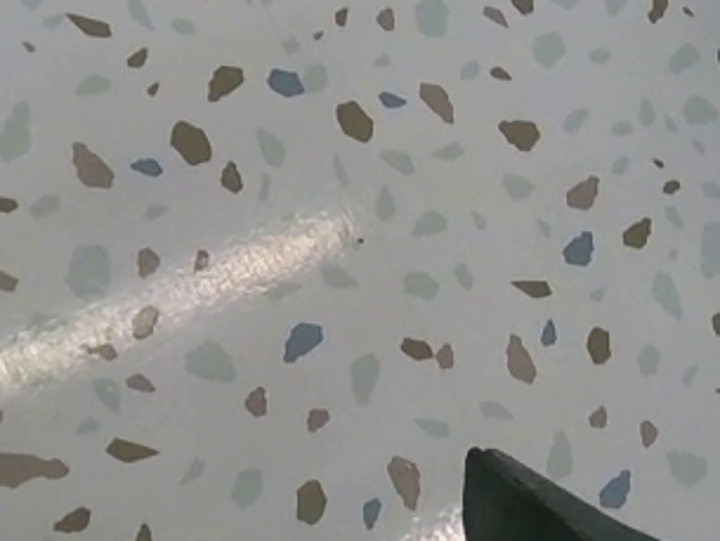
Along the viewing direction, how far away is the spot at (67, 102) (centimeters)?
34.3 cm
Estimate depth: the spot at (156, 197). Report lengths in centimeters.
34.7 cm
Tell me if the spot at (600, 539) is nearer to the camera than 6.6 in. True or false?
true
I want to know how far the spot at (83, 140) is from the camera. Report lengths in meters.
0.341 m
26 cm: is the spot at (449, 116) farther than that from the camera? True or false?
true
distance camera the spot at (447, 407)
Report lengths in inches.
14.6 in
